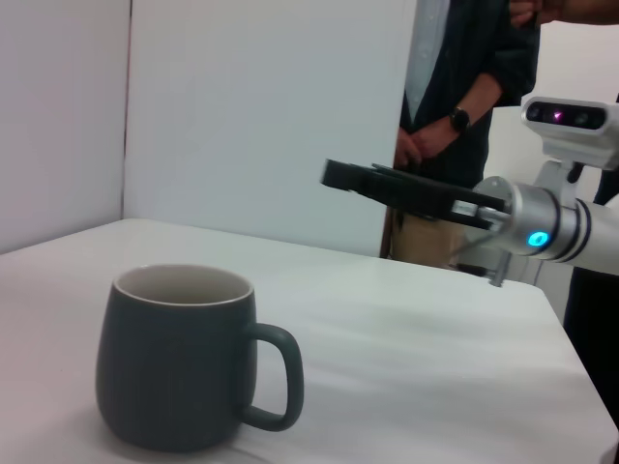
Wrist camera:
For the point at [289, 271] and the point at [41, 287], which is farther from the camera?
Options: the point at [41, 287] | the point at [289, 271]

the point at [289, 271]

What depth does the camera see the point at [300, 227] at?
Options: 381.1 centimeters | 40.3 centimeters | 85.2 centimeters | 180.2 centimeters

85.2 centimeters

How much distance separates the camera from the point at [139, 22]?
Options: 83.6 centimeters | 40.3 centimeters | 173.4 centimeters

83.6 centimeters

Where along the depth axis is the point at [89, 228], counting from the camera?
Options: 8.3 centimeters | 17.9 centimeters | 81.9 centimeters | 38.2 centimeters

81.9 centimeters

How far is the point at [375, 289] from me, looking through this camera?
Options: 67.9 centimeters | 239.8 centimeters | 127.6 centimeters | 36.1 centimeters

67.9 centimeters

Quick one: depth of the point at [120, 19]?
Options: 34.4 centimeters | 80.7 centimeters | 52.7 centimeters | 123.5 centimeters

80.7 centimeters

